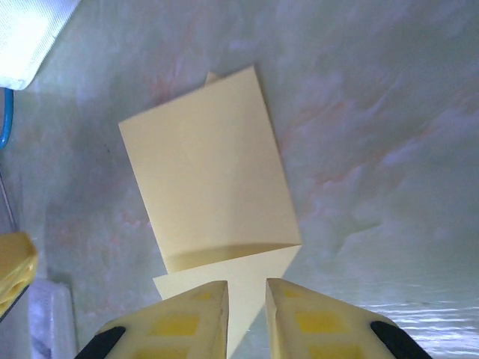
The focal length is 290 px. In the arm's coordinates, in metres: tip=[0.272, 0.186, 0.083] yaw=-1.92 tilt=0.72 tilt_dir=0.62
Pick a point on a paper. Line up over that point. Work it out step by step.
Paper: at (202, 149)
Spot straight below the gripper: (327, 242)
Error right in the image ~ -0.083 m
Error up in the image ~ 0.052 m
Image right, in the arm's axes = (cos(yaw), sin(yaw)) = (cos(-1.92), sin(-1.92)) = (-0.342, -0.940)
Image up, in the arm's axes = (-sin(yaw), cos(yaw)) = (0.940, -0.342)
Move = error right * image right + error up * image up = -0.083 * (-0.342, -0.940) + 0.052 * (0.940, -0.342) = (0.077, 0.060) m
New position = tip + move = (0.272, 0.186) + (0.077, 0.060) = (0.349, 0.246) m
Length of the move = sqrt(0.077**2 + 0.060**2) = 0.098 m
Lined up before the move (within 0.02 m)? 0.098 >= 0.02, so no
